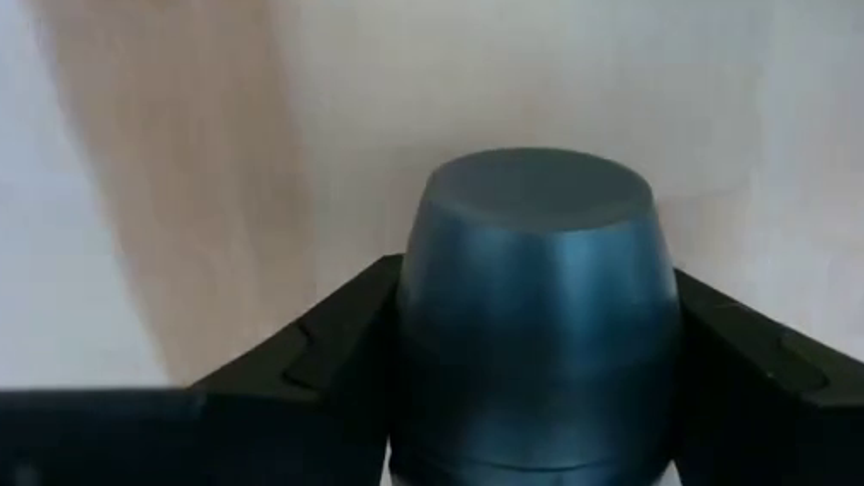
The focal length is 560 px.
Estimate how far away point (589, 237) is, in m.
0.07
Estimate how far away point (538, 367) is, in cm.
7.0
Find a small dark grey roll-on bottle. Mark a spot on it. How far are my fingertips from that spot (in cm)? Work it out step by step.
Where the fingertips would meet: pixel (521, 276), depth ≈ 10.9 cm
Small dark grey roll-on bottle: pixel (541, 308), depth ≈ 6.9 cm
Ahead = object depth − fingertip depth = 6.9 − 10.9 = -4.0 cm
Right of the fingertips ≈ -0.1 cm
Down from the fingertips ≈ -0.3 cm
Distance = √(ahead² + right² + down²) = √((-4.0)² + (-0.1)² + (-0.3)²) = 4.0 cm
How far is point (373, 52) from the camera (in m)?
0.10
